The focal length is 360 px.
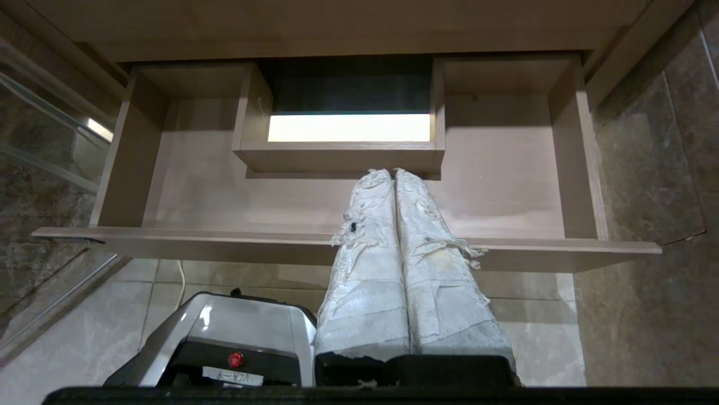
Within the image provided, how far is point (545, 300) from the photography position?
2.867ft

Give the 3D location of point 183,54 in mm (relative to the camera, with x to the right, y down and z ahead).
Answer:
(-337, -284, 686)

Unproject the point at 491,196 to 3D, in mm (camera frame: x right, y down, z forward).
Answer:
(263, -14, 725)

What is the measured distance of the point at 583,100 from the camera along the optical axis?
0.648m

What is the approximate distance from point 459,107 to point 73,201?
44.88 inches

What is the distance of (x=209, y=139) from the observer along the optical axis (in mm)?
821

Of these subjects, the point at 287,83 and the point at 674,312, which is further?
the point at 287,83

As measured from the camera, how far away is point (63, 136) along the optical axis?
741 mm

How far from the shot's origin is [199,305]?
0.721 metres

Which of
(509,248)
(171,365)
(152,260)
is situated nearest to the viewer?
(509,248)

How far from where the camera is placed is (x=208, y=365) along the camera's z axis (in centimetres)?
68.8

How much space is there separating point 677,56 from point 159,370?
1057mm

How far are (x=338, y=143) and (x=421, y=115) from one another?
0.827 feet

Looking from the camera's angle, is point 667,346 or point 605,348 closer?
point 667,346

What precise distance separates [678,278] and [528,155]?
32.3cm

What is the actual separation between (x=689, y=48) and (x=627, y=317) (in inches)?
18.52

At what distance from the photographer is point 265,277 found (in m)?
0.962

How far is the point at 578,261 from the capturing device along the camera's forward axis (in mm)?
550

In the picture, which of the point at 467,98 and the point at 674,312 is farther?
the point at 467,98

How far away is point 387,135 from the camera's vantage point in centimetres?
80.0

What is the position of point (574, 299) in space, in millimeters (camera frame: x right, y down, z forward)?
(520, 234, 868)

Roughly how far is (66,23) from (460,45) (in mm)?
680

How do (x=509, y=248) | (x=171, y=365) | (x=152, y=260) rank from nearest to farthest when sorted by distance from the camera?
(x=509, y=248)
(x=171, y=365)
(x=152, y=260)
